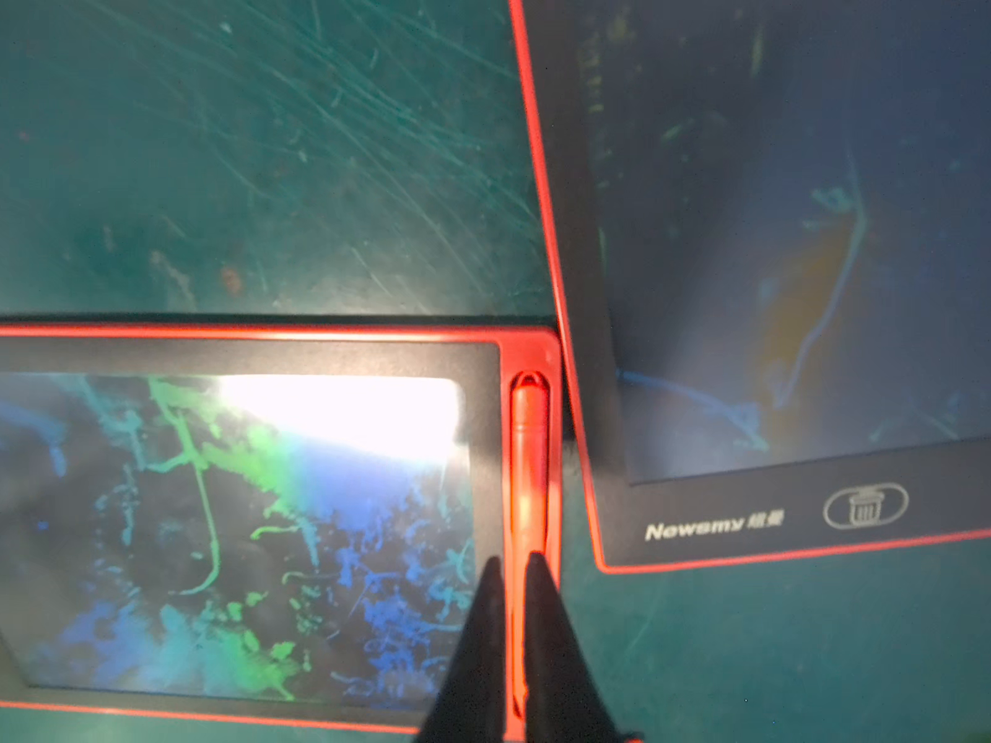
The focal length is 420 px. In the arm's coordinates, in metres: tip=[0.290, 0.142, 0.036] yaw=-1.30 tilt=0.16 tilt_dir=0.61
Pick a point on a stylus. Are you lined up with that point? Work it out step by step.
Stylus: at (531, 393)
Going straight down, the gripper lands at: (527, 520)
Gap right in the image ~ 0.001 m
Gap up in the image ~ 0.036 m
Image right, in the arm's axes = (cos(yaw), sin(yaw)) = (cos(-1.30), sin(-1.30)) = (0.267, -0.964)
Image up, in the arm's axes = (-sin(yaw), cos(yaw)) = (0.964, 0.267)
Move = gap right * image right + gap up * image up = 0.001 * (0.267, -0.964) + 0.036 * (0.964, 0.267) = (0.035, 0.009) m
Goal = tip + move = (0.290, 0.142) + (0.035, 0.009) = (0.325, 0.151) m
Distance to move = sqrt(0.035**2 + 0.009**2) = 0.036 m
Lined up (within 0.02 m)? 0.036 >= 0.02, so no
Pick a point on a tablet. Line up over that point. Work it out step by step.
Tablet: at (820, 197)
Going straight down, the gripper lands at: (527, 520)
Gap right in the image ~ 0.064 m
Gap up in the image ~ 0.080 m
Image right, in the arm's axes = (cos(yaw), sin(yaw)) = (cos(-1.30), sin(-1.30)) = (0.267, -0.964)
Image up, in the arm's axes = (-sin(yaw), cos(yaw)) = (0.964, 0.267)
Move = gap right * image right + gap up * image up = 0.064 * (0.267, -0.964) + 0.080 * (0.964, 0.267) = (0.094, -0.040) m
Goal = tip + move = (0.290, 0.142) + (0.094, -0.040) = (0.384, 0.102) m
Distance to move = sqrt(0.094**2 + (-0.040)**2) = 0.102 m
Lined up before the move (within 0.02 m)? 0.102 >= 0.02, so no
